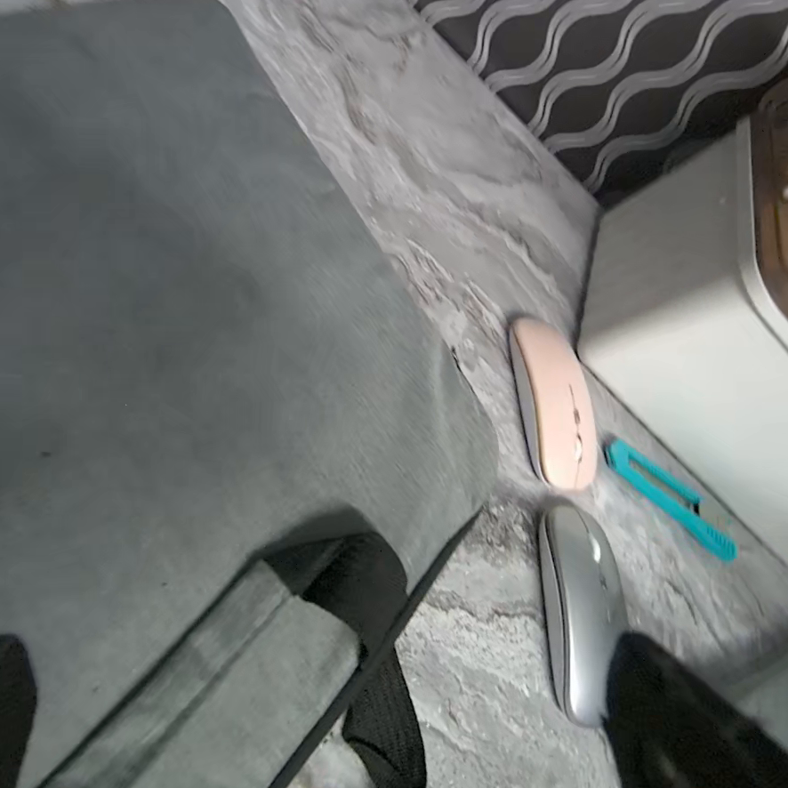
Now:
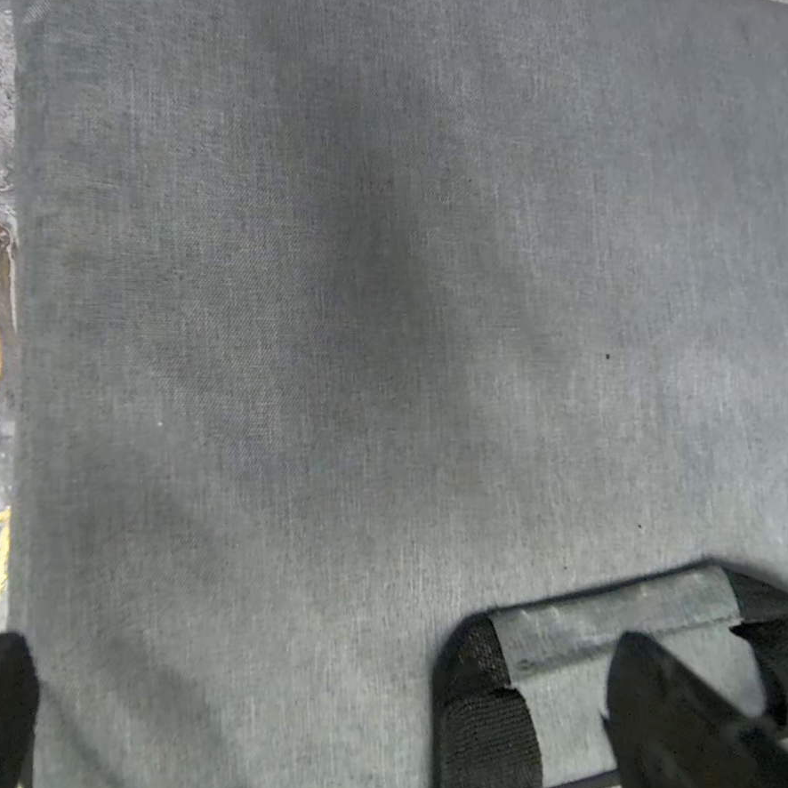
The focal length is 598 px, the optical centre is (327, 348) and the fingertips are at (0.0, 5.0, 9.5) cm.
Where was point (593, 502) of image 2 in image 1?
[98, 601]
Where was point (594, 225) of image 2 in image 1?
out of view
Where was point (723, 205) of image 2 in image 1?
[125, 226]
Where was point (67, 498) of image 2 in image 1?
out of view
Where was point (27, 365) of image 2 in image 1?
out of view
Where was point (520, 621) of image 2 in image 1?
out of view
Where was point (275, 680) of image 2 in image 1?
out of view
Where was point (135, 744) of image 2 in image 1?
out of view
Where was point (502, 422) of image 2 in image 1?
out of view
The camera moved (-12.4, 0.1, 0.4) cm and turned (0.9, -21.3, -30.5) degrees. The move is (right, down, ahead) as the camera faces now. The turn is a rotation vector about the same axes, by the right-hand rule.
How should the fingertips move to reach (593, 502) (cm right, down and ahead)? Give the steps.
Same point in image 1: (98, 601)
Lens distortion: small
With the camera's turn undone = (98, 601) rotated by (-0.9, 21.3, 30.5) degrees = (233, 504)
Shift in x = 233 - 593 = -360 px
Pixels from centre = 233 - 327 = -94 px
Depth = (focal length × move right - pixels from centre × move ahead) / shift = (598 × (-12.4) - (-94) × 0.4) / (-360) = (-7415.2 - (-37.6)) / (-360) = -7377.6 / (-360) = 20.5 cm
Right of the camera ≈ 9.2 cm
Down from the camera ≈ 4.9 cm
Offset = (right, down, depth) - fingertips = (9.2, 4.9, 20.5) - (0.0, 5.0, 9.5) = (9.2, -0.1, 11.0) cm
Between the fingers? no
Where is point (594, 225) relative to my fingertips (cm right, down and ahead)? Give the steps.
Same point in image 1: out of view, so can't triangulate
Estimated depth ≈ 22.3 cm
Right of the camera ≈ 10.0 cm
Down from the camera ≈ -4.3 cm
Offset = (right, down, depth) - fingertips = (10.0, -4.3, 22.3) - (0.0, 5.0, 9.5) = (10.0, -9.3, 12.8) cm
Between the fingers? no
